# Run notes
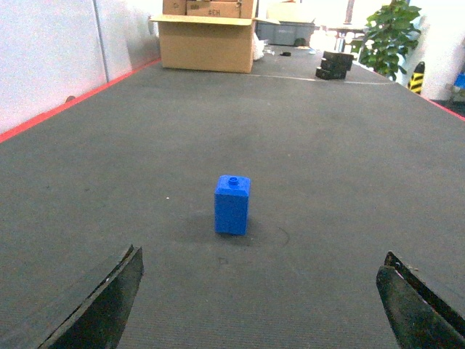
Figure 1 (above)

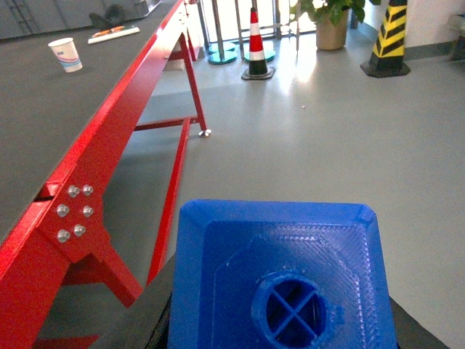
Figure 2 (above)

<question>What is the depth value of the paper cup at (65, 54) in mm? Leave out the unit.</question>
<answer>925</answer>
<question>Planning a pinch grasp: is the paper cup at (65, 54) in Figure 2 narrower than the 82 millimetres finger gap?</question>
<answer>yes</answer>
